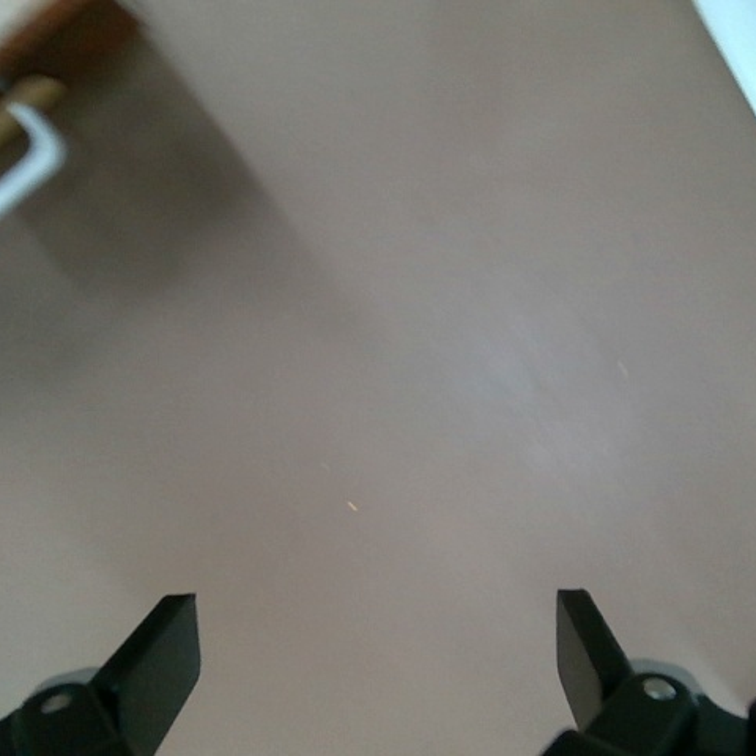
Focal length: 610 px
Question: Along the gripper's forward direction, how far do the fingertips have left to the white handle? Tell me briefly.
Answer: Something like 203 mm.

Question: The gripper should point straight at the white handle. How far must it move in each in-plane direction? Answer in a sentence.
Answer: Move 202 mm left and 163 mm up to align with the white handle.

